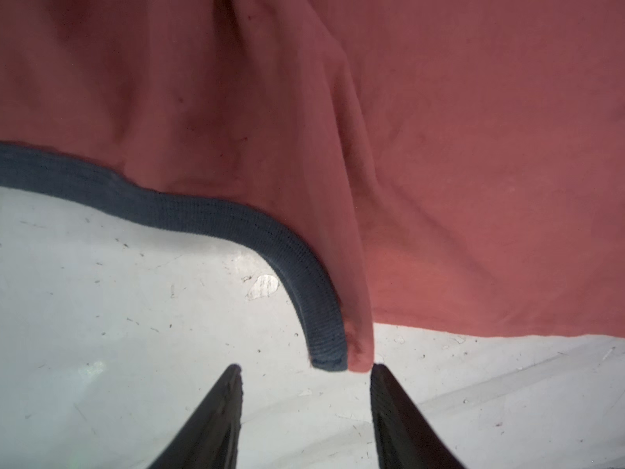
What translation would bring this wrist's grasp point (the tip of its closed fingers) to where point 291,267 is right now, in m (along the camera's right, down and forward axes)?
(-0.008, -0.035, 0.028)

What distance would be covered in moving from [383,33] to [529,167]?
90 mm

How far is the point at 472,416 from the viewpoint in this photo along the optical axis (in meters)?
0.198

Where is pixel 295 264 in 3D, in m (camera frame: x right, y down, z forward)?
(-0.008, 0.013, 0.122)

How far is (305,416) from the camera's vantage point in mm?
181

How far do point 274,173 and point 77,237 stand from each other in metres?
0.095

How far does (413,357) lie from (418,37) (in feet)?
0.527

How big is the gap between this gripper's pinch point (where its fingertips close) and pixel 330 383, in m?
0.088

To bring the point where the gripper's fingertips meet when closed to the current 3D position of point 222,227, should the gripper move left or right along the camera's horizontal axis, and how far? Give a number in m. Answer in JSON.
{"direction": "left", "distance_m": 0.039}

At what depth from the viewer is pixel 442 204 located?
12.9cm

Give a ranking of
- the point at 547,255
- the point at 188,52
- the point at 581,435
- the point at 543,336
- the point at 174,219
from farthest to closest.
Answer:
1. the point at 581,435
2. the point at 543,336
3. the point at 547,255
4. the point at 174,219
5. the point at 188,52

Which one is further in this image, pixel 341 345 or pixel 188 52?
pixel 341 345

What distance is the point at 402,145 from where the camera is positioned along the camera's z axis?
0.381 feet

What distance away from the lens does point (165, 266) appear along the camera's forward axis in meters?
0.130

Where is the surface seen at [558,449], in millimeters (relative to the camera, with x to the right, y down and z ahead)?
(210, 172, 229)

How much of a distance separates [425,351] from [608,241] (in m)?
0.114

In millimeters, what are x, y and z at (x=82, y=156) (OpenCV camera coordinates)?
(-94, -30, 107)

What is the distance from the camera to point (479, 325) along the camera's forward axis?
16.1 cm

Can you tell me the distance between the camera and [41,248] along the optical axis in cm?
12.1

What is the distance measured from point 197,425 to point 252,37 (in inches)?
4.56

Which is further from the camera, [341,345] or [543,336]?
[543,336]

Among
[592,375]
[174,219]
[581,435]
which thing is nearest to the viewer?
[174,219]

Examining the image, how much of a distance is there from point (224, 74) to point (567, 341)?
0.819ft

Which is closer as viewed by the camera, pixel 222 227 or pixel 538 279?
pixel 222 227

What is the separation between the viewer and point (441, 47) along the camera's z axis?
0.103m

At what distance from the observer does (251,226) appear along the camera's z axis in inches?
4.74

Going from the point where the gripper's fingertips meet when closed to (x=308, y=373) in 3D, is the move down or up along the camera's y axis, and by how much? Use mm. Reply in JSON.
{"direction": "down", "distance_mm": 32}
